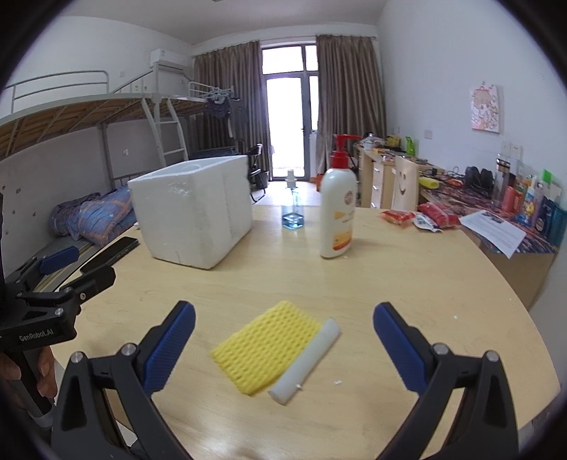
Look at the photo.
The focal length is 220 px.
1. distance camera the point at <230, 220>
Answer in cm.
37.8
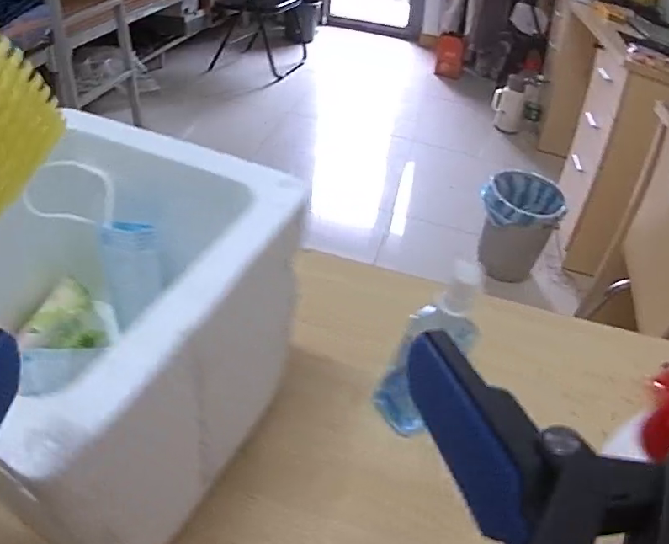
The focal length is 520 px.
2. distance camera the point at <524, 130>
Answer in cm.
247.1
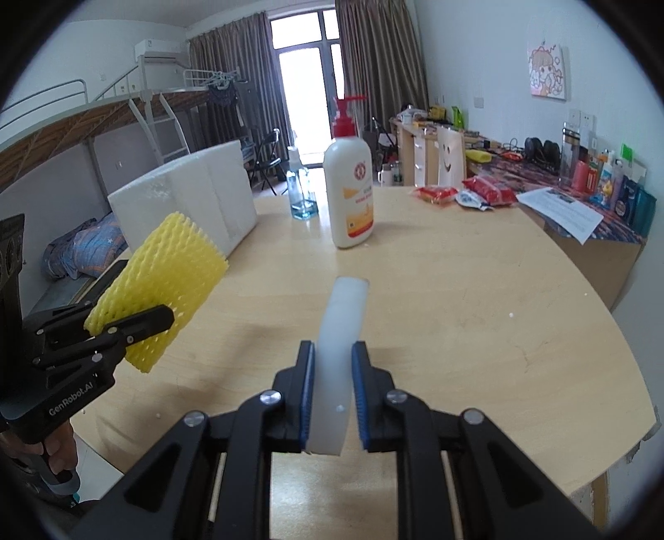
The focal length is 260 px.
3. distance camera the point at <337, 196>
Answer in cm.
29.8
